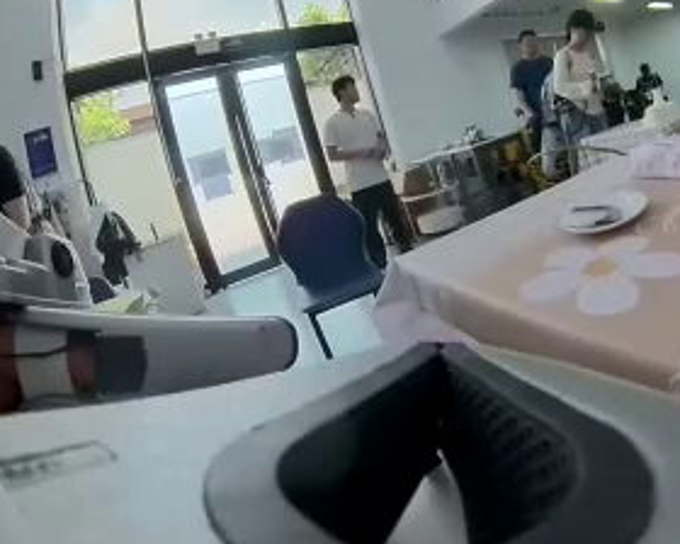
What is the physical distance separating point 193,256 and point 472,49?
429.2 centimetres

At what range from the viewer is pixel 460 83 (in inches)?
160.03

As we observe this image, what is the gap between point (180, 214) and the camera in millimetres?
3951

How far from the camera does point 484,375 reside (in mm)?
90

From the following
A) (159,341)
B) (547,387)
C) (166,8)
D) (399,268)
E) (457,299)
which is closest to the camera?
(547,387)

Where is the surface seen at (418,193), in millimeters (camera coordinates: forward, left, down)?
(3590, -778, -776)

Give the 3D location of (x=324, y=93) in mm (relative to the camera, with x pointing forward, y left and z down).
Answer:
(4051, 266, -2066)

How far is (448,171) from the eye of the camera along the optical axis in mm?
3369

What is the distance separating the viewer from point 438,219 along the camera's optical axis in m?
3.435

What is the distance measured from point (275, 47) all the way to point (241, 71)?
48.0 centimetres

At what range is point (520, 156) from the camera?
3289 mm

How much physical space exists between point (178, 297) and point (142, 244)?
1.954 ft

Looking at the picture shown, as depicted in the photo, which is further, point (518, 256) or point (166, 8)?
point (166, 8)

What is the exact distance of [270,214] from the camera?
4183 mm

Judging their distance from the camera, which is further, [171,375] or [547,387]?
[171,375]

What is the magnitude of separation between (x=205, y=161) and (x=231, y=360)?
419.9 centimetres

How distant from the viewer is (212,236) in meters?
4.092

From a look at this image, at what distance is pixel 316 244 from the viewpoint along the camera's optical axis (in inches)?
71.98

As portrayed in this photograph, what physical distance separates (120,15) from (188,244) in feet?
8.461

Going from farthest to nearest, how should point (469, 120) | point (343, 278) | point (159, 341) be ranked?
point (469, 120)
point (343, 278)
point (159, 341)

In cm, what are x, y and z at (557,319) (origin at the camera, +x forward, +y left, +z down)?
(30.2, -19.0, 5.3)

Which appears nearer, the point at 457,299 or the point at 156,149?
the point at 457,299

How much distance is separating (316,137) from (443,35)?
2.144 metres
